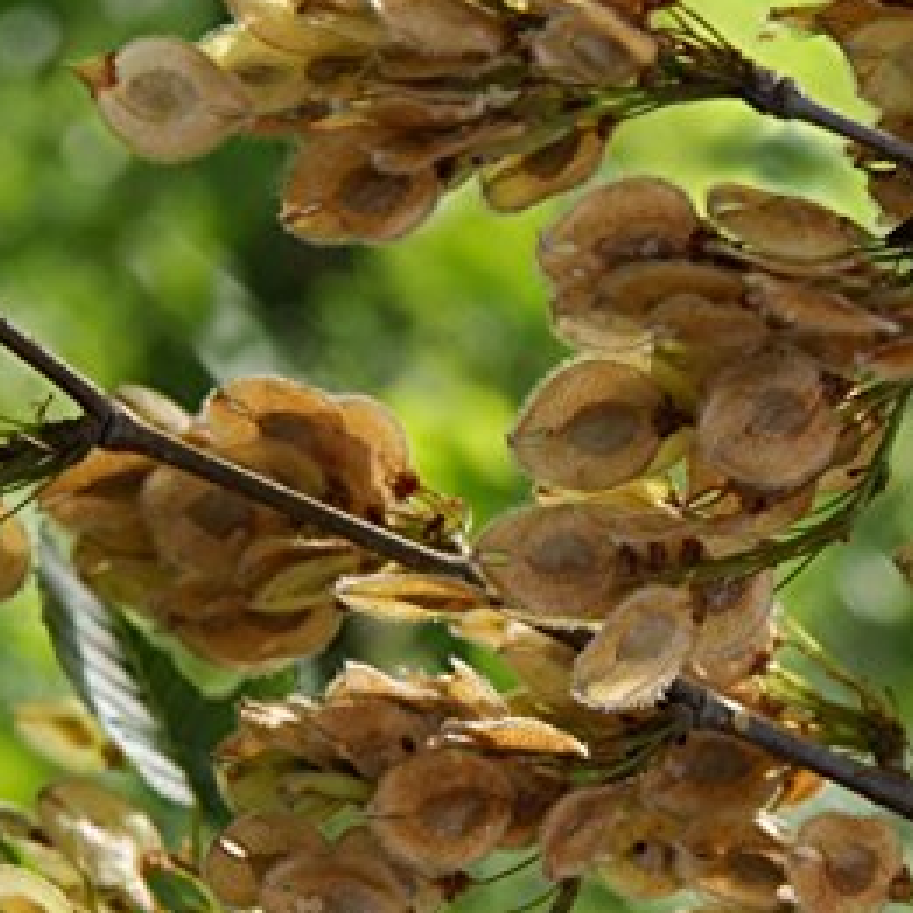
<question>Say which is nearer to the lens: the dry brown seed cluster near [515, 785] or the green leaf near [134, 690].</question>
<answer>the dry brown seed cluster</answer>
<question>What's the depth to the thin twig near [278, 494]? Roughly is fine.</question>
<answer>49 cm</answer>
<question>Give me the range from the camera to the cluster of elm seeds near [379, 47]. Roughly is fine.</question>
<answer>45 cm</answer>
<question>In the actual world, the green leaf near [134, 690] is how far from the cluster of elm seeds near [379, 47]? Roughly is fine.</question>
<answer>13 cm</answer>
